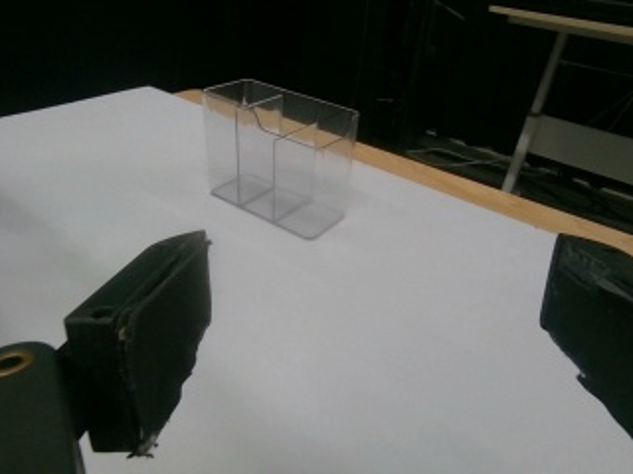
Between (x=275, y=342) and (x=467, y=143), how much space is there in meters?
2.194

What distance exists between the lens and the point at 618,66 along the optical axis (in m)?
1.513

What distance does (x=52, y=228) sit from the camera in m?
0.363

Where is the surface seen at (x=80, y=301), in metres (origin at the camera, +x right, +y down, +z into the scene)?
(-0.160, 0.044, 0.296)

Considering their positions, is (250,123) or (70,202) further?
(70,202)

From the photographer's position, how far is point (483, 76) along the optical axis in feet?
6.637

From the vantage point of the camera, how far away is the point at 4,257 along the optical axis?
12.90 inches

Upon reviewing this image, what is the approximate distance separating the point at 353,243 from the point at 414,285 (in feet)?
0.225

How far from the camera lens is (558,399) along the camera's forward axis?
0.254 meters

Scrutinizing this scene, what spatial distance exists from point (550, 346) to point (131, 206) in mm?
364

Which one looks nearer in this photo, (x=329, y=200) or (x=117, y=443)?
(x=117, y=443)

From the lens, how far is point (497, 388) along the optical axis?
0.259m

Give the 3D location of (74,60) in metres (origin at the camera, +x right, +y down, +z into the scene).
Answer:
(-0.701, -0.514, 1.268)

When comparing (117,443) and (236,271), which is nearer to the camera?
(117,443)

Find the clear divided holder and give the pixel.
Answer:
[279, 155]

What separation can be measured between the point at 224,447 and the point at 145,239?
19.7 centimetres

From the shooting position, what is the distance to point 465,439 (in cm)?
23.1

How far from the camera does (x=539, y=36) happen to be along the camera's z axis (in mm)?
1800
